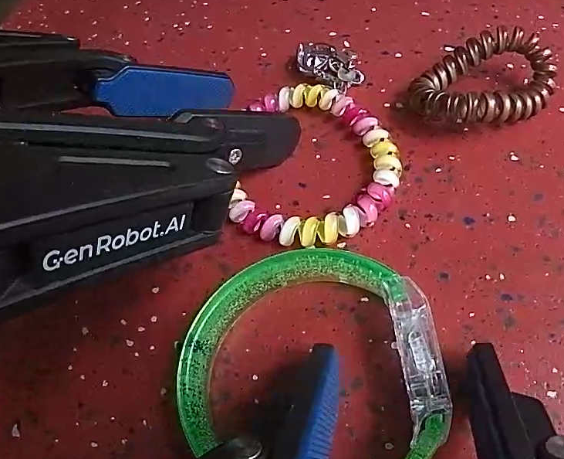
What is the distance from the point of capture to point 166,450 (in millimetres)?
128

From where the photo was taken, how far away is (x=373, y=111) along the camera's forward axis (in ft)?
0.578

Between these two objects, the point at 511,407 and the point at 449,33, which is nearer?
the point at 511,407

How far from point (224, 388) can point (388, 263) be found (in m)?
0.062

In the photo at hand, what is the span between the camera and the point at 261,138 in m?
0.147

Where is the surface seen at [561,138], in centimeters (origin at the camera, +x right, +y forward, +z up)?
(10.2, 15.2, 3.5)

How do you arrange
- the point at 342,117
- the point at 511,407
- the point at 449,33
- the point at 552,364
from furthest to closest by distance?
the point at 449,33 > the point at 342,117 > the point at 552,364 > the point at 511,407

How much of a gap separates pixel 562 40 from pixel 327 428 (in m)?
0.194

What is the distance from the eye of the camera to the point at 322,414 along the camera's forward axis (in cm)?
9.6

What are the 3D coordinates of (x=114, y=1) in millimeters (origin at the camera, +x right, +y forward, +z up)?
(-121, 282, 150)

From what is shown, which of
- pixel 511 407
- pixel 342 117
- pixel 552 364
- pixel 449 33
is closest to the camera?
pixel 511 407

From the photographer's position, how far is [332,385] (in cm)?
11.1

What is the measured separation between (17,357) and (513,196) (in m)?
0.189

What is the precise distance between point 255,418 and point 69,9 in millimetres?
312

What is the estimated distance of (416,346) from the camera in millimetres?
112

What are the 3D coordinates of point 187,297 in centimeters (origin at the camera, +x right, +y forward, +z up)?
(-3.1, 15.3, -2.2)

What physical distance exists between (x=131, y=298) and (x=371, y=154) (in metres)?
0.098

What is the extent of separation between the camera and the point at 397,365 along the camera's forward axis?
126 millimetres

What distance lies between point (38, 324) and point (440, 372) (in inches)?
5.64

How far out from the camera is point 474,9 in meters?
0.200

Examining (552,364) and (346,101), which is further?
(346,101)

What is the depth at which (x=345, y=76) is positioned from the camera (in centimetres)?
17.9

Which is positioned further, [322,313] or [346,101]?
[346,101]
